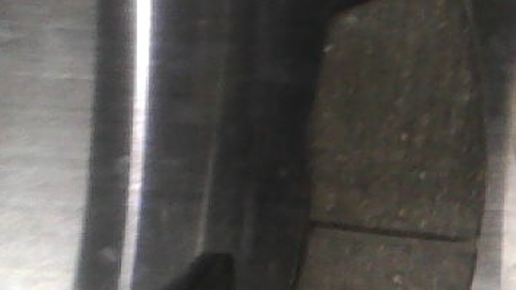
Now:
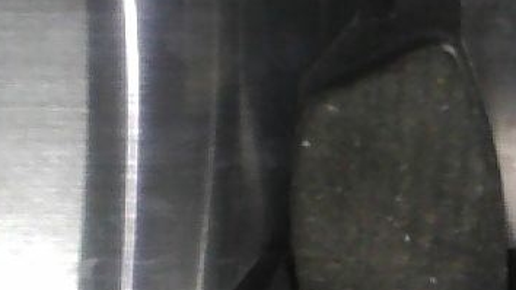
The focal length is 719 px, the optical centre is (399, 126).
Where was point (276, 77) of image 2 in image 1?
[289, 5]
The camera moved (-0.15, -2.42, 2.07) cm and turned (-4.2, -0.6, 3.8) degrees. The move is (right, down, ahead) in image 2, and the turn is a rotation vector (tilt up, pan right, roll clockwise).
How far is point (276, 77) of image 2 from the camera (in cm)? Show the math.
Same point in image 1: (289, 5)
Lens distortion: small
Without the rotation = (289, 5) rotated by (4.2, 0.6, -3.8) degrees = (285, -42)
Parallax in y = -42 - 77 = -119 px
Pixels from centre = -42 - 126 = -168 px
Depth = (focal length · move down - pixels from centre · move ahead) / parallax = (719 · (-2.42) - (-168) · 2.07) / (-119) = (-1739.98 - (-347.76)) / (-119) = -1392.22 / (-119) = 11.7 cm
